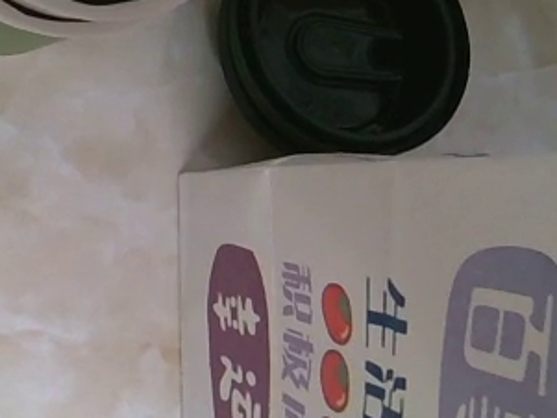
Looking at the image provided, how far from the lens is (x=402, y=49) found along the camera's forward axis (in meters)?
0.280

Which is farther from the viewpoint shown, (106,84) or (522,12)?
(522,12)

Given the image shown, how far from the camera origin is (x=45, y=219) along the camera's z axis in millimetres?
238

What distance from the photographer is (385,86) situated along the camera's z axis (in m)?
0.280

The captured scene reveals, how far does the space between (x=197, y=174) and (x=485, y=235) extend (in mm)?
127

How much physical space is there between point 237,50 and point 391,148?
63 millimetres

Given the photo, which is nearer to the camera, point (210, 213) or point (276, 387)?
point (276, 387)

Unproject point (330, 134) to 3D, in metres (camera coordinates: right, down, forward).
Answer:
(0.017, -0.025, 0.250)

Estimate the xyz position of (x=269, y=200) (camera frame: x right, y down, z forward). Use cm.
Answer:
(-0.3, -0.2, 20.4)

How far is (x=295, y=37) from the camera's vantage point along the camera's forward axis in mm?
259

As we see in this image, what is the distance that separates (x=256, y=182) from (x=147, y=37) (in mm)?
81

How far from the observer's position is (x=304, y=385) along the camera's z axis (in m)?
0.193

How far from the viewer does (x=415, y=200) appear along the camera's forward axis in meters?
0.156

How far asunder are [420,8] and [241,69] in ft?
0.243

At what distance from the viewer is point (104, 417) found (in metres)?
0.250

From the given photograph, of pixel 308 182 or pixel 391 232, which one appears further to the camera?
pixel 308 182

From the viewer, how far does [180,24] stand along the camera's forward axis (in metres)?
0.262

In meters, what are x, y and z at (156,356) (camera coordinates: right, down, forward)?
(-0.044, 0.053, 0.260)

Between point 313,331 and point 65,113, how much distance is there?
0.115 metres

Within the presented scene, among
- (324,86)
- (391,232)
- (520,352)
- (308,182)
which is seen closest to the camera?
(520,352)

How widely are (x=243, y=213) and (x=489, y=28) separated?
180mm

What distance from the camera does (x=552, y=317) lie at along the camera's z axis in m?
0.131

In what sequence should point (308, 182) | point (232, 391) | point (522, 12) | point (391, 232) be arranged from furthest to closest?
point (522, 12) > point (232, 391) > point (308, 182) > point (391, 232)
